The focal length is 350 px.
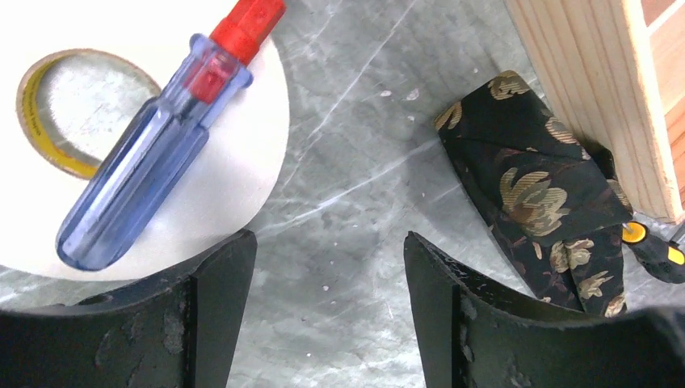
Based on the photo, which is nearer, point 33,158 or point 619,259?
point 33,158

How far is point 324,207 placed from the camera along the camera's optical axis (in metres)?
0.16

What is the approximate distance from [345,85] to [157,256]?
0.326 feet

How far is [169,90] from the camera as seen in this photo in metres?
0.10

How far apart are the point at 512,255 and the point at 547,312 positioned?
0.518ft

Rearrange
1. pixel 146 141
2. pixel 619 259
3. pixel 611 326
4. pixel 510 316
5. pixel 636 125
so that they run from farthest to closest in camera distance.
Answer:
1. pixel 619 259
2. pixel 636 125
3. pixel 146 141
4. pixel 510 316
5. pixel 611 326

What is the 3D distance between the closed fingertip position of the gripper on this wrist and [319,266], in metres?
0.03

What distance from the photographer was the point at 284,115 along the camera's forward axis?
0.418ft

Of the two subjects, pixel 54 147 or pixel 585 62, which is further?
pixel 585 62

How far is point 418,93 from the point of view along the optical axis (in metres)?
0.15

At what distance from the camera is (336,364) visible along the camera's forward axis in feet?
0.67

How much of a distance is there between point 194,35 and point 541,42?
14.1 centimetres

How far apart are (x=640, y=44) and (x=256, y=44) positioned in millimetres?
129

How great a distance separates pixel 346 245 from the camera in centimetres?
17.2

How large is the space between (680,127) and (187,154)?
26.4 centimetres

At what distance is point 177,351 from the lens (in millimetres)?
81

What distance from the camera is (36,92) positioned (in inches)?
4.24

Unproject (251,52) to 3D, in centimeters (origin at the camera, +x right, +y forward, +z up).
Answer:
(-2.6, 10.2, 4.2)

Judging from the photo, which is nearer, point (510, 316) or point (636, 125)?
point (510, 316)

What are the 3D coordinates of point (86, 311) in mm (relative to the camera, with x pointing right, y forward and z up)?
(-45, 61, -20)

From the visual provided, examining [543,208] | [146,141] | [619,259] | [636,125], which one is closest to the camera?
[146,141]

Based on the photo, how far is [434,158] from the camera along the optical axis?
0.555 feet

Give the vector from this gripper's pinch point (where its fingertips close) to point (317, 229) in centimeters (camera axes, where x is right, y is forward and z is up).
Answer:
(-0.5, 1.3, 0.2)

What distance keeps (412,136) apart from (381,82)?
2.9 centimetres

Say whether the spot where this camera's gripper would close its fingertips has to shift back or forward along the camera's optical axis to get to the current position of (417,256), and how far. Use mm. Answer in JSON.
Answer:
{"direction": "back", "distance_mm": 28}

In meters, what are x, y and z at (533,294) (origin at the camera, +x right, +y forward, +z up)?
(0.135, 0.242, -0.069)

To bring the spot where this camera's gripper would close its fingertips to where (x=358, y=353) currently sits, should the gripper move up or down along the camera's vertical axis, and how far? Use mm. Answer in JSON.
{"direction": "down", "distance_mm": 76}
